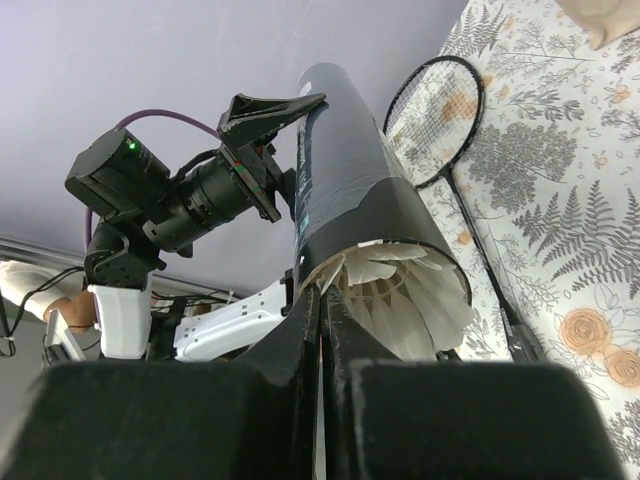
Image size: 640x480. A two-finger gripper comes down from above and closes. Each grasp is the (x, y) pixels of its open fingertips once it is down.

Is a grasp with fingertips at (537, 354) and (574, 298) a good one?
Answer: No

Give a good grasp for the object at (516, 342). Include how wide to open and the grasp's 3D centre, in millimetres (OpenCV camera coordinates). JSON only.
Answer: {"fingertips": [[489, 292], [512, 287]], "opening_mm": 28, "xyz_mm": [186, 48, 411]}

